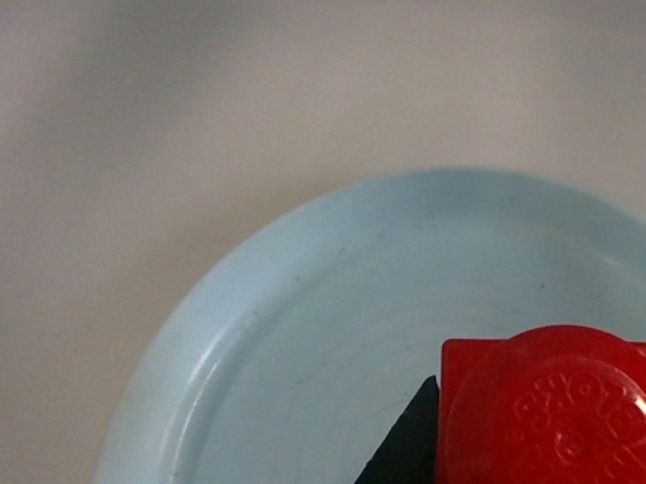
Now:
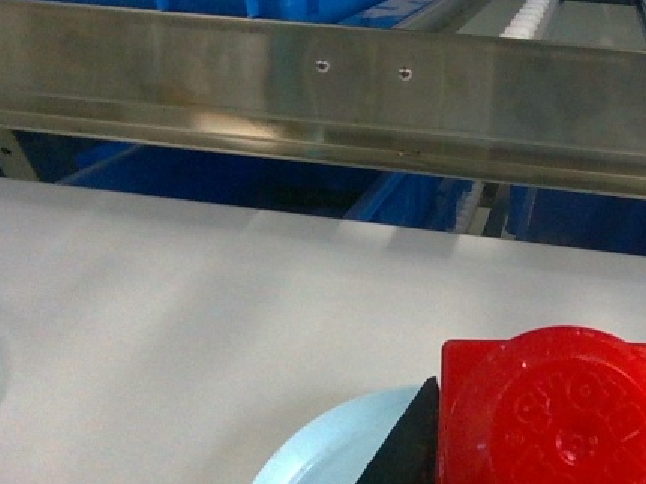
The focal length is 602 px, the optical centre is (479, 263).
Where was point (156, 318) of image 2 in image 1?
[39, 73]
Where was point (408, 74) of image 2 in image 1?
out of view
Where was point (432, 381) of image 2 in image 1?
on the gripper
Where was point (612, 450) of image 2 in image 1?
on the gripper
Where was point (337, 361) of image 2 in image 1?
[318, 133]
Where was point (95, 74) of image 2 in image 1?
out of view
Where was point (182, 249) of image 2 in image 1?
out of view
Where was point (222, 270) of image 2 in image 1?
out of view
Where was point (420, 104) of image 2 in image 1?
out of view
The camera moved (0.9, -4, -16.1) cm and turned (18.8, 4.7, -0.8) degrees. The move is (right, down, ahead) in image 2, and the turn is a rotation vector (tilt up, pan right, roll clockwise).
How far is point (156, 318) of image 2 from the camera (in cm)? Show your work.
Same point in image 1: (39, 73)
Lens distortion: small
With the camera's turn undone = (39, 73) rotated by (-18.8, -4.7, 0.8) degrees = (-15, 265)
Shift in x = -15 - 156 = -171 px
Pixels from centre = -15 - 479 = -494 px
Depth = (focal length · move right - pixels from centre · move ahead) / shift = (602 · 0.9 - (-494) · (-16.1)) / (-171) = (541.8 - 7953.4) / (-171) = -7411.6 / (-171) = 43.3 cm
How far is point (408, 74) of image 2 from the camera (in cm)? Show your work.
Same point in image 1: out of view, so can't triangulate
Depth by eye ≈ 39.8 cm
